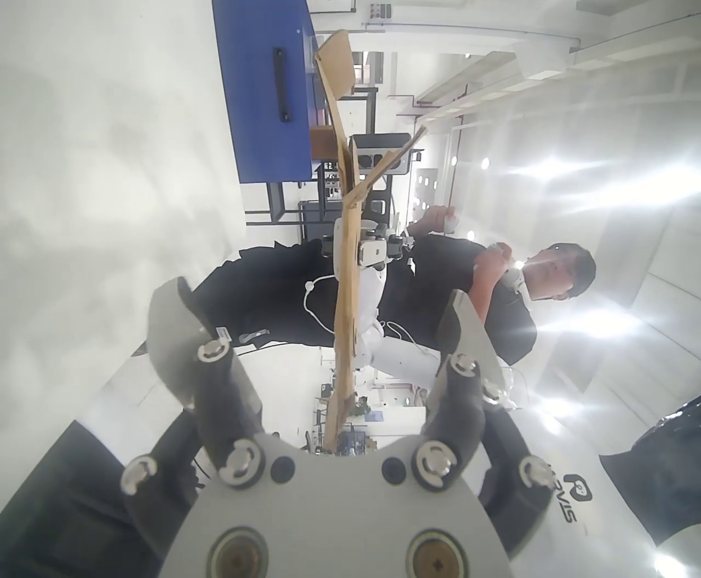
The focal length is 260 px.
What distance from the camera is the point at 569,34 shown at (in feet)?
12.959

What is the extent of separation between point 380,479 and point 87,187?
1.037 ft

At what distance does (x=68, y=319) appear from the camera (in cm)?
20.3

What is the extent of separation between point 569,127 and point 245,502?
6.562 m

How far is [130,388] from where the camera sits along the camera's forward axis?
40.83 inches

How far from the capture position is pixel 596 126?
12.967 ft

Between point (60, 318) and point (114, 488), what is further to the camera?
point (114, 488)

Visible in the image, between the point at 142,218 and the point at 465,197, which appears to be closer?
the point at 142,218

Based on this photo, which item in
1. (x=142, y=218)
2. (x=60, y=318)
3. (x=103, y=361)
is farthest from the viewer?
(x=142, y=218)

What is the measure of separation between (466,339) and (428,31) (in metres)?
6.307

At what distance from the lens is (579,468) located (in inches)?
12.04

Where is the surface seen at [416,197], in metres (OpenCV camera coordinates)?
(1.921, -2.318, 6.584)

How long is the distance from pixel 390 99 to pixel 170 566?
774.7cm

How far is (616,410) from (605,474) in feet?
16.207

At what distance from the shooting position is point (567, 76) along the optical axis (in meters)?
4.263

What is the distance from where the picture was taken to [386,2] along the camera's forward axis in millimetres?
4199

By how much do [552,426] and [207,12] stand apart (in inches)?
34.64

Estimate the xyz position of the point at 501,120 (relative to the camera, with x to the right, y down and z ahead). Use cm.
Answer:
(358.5, -375.2, 558.2)

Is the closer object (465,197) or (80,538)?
(80,538)

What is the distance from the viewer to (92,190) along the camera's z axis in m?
0.225

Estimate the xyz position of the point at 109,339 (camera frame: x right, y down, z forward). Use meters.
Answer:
(-0.225, 0.049, 0.245)

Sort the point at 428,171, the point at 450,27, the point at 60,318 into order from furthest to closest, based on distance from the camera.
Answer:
the point at 428,171 > the point at 450,27 > the point at 60,318

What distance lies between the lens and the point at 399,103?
20.371ft
